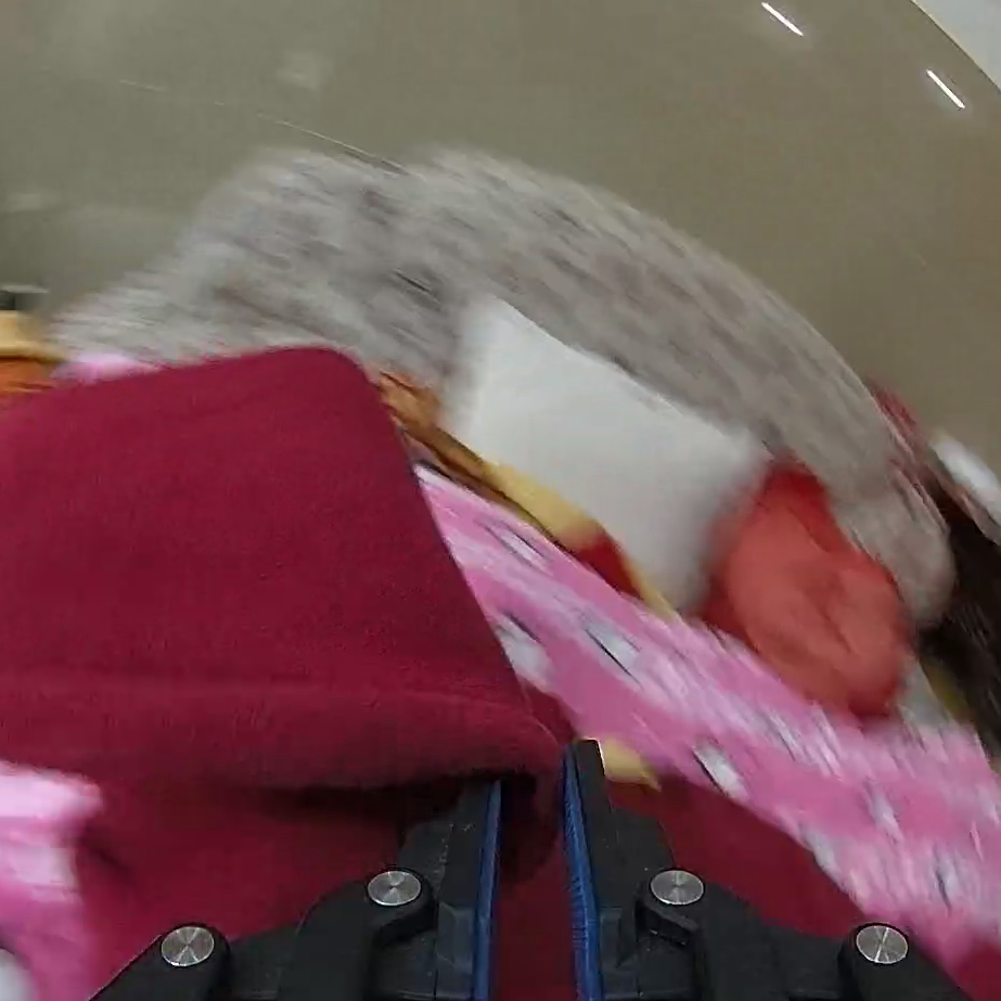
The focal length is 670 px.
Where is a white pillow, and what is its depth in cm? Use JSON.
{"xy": [538, 405], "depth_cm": 75.7}
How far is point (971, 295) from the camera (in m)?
1.077
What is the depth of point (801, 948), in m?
0.068
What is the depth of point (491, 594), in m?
0.408
